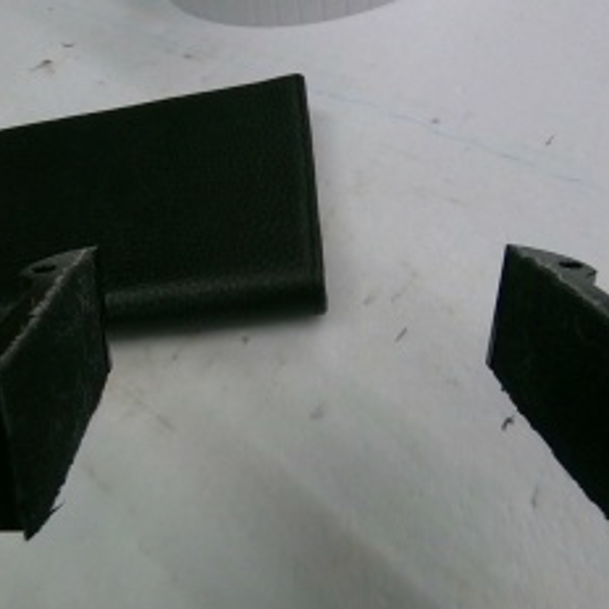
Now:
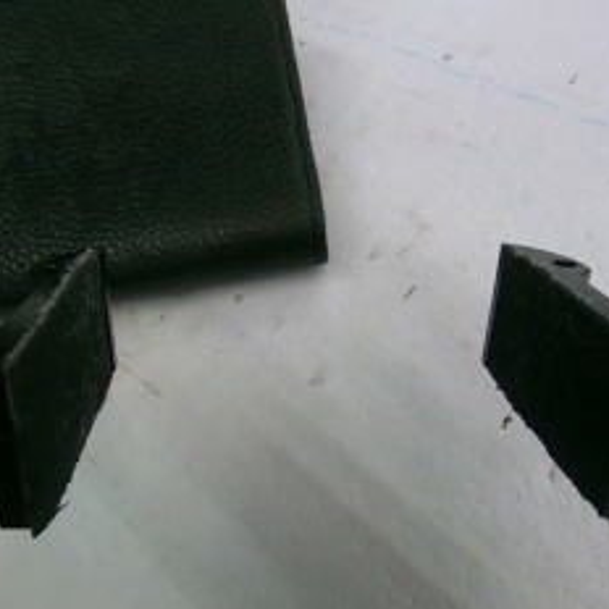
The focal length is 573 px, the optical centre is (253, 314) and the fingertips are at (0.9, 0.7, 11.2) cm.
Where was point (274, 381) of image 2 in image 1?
[277, 416]
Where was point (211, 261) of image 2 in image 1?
[220, 305]
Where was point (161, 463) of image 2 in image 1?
[173, 491]
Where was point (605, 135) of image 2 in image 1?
[578, 191]
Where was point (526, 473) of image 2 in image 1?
[509, 500]
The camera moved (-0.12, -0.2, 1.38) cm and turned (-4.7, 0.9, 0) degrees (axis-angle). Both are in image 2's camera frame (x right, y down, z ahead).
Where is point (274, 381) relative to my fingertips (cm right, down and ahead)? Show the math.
In image 1: (277, 416)
Lens distortion: small
Corrected for the turn = (277, 416) rotated by (4.7, -0.9, 0) degrees = (268, 368)
Shift in y = 368 - 381 = -13 px
Pixels from centre = 368 - 314 = 54 px
Depth = (focal length · move down - pixels from centre · move ahead) / shift = (573 · (-0.2) - 54 · 1.38) / (-13) = (-114.6 - 74.52) / (-13) = -189.12 / (-13) = 14.5 cm
Right of the camera = (x - centre x) · depth / focal length = (274 - 253) · 14.5 / 573 = 0.5 cm
Down from the camera = (y - centre y) · depth / focal length = (381 - 314) · 14.5 / 573 = 1.7 cm
From the fingertips = (right, down, depth) - fingertips = (0.5, 1.7, 14.5) - (0.9, 0.7, 11.2) = (-0.4, 1.0, 3.3) cm
Between the fingers? no
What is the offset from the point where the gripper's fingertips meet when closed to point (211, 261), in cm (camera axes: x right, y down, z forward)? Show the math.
In image 1: (220, 305)
Lens distortion: small
Corrected for the turn = (220, 305) rotated by (4.7, -0.9, 0) degrees = (211, 258)
Shift in y = 258 - 261 = -3 px, too small to triangulate
Estimated depth ≈ 14.4 cm
Right of the camera = (x - centre x) · depth / focal length = (211 - 253) · 14.4 / 573 = -1.1 cm
Down from the camera = (y - centre y) · depth / focal length = (261 - 314) · 14.4 / 573 = -1.3 cm
From the fingertips = (right, down, depth) - fingertips = (-1.1, -1.3, 14.4) - (0.9, 0.7, 11.2) = (-2.0, -2.0, 3.2) cm
Between the fingers? no
